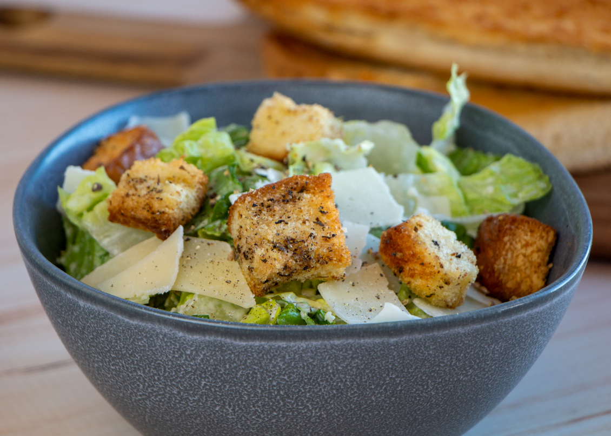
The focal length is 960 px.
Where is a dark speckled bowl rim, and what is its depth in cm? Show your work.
Location: (295, 331)
Edges: (21, 245), (577, 271)
Size in the image = √((577 - 21)² + (271 - 245)²) = 557 px
Actual size ≈ 14.0 cm
Distance from the camera = focal length × actual size / size in the image = 960 × 14.0 / 557 = 24.1 cm
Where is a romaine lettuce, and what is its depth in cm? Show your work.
Location: (503, 185)
Edges: (464, 195), (549, 178)
Size in the image = √((549 - 464)² + (195 - 178)²) = 87 px
Actual size ≈ 3.0 cm
Distance from the camera = focal length × actual size / size in the image = 960 × 3.0 / 87 = 33.1 cm
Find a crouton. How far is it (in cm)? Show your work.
Location: (288, 233)
Edges: (236, 247), (338, 219)
Size in the image = √((338 - 236)² + (247 - 219)²) = 106 px
Actual size ≈ 3.1 cm
Distance from the camera = focal length × actual size / size in the image = 960 × 3.1 / 106 = 28.1 cm
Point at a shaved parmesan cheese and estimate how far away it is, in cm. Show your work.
Location: (359, 295)
Edges: (324, 300), (394, 292)
Size in the image = √((394 - 324)² + (300 - 292)²) = 70 px
Actual size ≈ 2.1 cm
Distance from the camera = focal length × actual size / size in the image = 960 × 2.1 / 70 = 28.8 cm
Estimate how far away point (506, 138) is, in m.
0.35
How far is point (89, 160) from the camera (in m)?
0.35
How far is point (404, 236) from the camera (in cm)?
28.8
